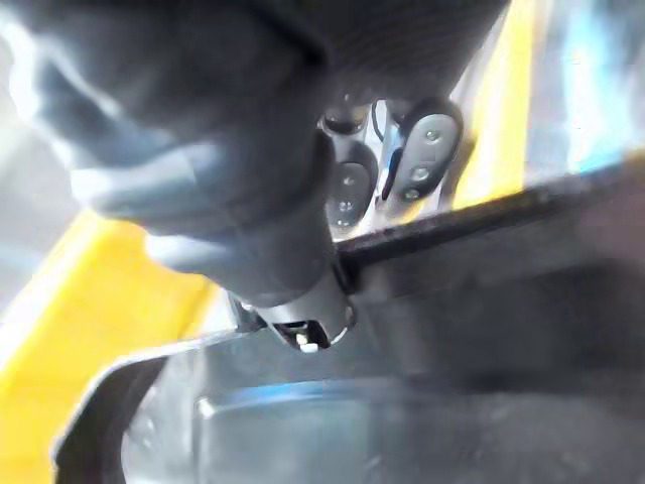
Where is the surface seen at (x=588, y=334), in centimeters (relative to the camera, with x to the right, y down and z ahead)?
(10.5, 3.1, 11.6)

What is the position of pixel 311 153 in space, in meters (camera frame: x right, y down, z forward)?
(-0.001, -0.022, 0.067)

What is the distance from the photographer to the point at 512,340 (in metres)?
0.121

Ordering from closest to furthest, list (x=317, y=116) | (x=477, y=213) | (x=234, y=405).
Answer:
(x=317, y=116), (x=477, y=213), (x=234, y=405)

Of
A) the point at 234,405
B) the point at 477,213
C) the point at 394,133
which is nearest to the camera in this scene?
the point at 394,133

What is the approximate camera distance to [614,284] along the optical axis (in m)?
0.112

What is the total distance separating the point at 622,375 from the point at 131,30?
17.3cm

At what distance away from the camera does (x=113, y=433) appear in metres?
0.191

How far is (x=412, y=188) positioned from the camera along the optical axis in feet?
0.368

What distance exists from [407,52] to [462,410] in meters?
0.128

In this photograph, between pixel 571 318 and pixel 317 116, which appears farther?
pixel 571 318

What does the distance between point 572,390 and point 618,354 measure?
0.070 feet

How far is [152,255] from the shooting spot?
0.226 feet

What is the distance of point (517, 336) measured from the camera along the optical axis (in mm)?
121

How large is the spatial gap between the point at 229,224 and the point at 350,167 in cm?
6.1

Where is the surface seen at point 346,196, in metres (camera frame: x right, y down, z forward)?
(0.012, -0.022, 0.117)

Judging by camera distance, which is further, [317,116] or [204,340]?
[204,340]

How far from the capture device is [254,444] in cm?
15.8

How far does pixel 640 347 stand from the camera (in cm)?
11.0

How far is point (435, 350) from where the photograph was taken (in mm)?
129

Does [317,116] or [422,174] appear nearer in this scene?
[317,116]

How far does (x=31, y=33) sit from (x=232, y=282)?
60 millimetres

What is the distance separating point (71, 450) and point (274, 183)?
0.221 metres
